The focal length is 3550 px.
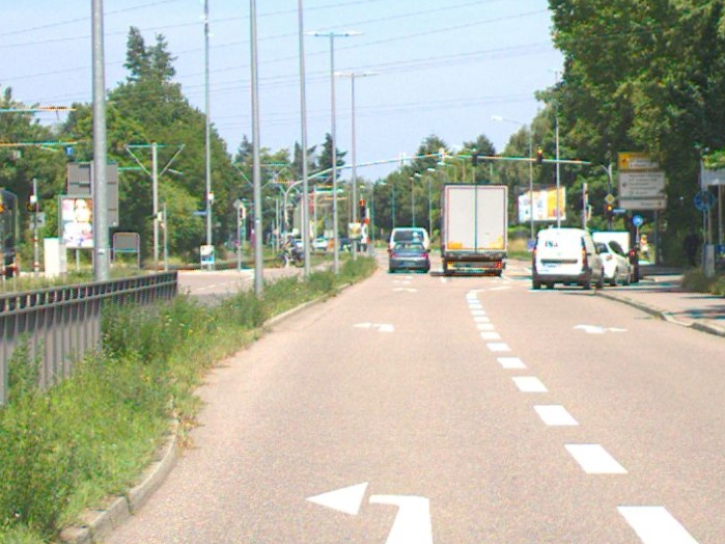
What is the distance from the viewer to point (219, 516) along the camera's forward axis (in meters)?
18.8

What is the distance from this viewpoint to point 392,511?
19.3 metres

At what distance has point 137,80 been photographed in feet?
137

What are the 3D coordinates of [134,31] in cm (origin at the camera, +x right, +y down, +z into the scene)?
(-269, -281, 4192)

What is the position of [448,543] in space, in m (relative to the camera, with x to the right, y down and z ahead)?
(0.42, 1.31, 17.23)

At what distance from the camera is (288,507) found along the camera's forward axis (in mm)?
19655

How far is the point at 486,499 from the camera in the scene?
19977mm

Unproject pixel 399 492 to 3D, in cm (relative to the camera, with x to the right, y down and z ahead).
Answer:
(22, 126, 2036)

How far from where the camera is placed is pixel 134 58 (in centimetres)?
4191

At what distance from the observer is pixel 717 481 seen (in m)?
21.4

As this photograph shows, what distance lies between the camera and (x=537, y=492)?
2043 centimetres

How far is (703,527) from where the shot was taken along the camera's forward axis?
18.1m
